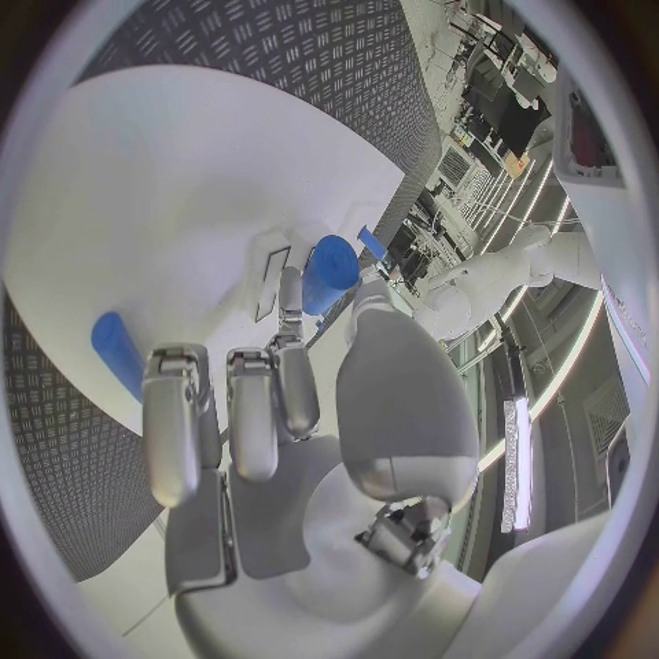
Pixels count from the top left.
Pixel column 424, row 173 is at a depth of 37.5cm.
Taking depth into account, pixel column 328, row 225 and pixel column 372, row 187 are 7.9cm apart.
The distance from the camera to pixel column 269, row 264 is 10.7cm.
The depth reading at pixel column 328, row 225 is 16.2cm.
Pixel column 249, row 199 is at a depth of 8.0cm.
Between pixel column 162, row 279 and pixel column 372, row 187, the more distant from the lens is pixel column 372, row 187.
